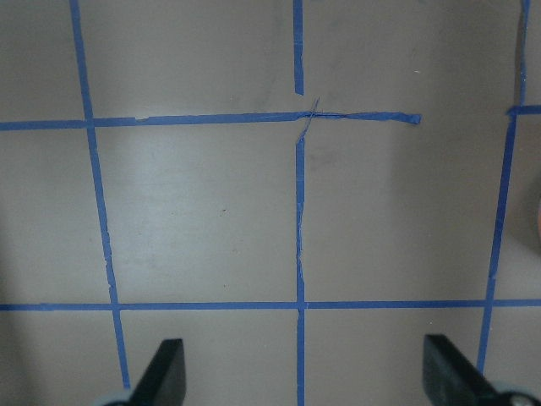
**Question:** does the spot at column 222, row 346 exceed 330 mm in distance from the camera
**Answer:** yes

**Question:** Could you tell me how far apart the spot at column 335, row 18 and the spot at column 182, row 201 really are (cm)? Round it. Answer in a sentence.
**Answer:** A straight line from the spot at column 335, row 18 to the spot at column 182, row 201 would be 27 cm long.

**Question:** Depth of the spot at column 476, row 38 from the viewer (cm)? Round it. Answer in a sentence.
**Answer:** The camera sees the spot at column 476, row 38 at a depth of 42 cm.

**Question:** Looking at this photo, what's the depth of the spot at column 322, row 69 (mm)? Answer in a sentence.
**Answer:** The distance from the camera to the spot at column 322, row 69 is 431 mm.

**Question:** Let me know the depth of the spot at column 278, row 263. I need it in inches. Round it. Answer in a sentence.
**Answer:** The spot at column 278, row 263 has a depth from the camera of 19 in.

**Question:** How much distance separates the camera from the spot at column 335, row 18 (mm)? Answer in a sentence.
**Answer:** From the viewpoint of this photo, the spot at column 335, row 18 is 418 mm away.

